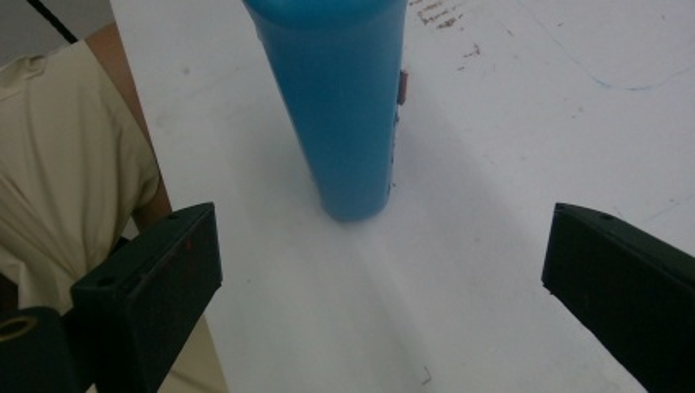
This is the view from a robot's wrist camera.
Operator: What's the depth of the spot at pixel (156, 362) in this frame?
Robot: 6.7 centimeters
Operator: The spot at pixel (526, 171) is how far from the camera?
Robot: 22.9 centimeters
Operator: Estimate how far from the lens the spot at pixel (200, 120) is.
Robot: 25.9 centimeters
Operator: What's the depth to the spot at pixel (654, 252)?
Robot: 6.8 centimeters
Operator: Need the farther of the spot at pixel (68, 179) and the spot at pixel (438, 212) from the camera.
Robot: the spot at pixel (68, 179)
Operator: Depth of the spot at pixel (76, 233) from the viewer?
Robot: 37.7 centimeters
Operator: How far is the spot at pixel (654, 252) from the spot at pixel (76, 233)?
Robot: 46.6 centimeters
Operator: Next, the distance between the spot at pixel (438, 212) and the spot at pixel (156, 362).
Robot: 18.3 centimeters
